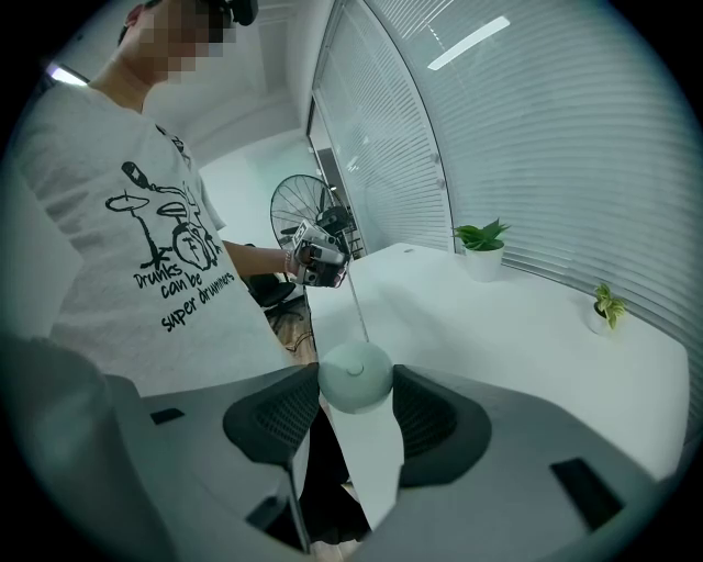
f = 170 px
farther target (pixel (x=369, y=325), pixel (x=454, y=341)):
pixel (x=369, y=325)
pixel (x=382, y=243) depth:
127cm
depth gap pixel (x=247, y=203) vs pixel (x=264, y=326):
175cm
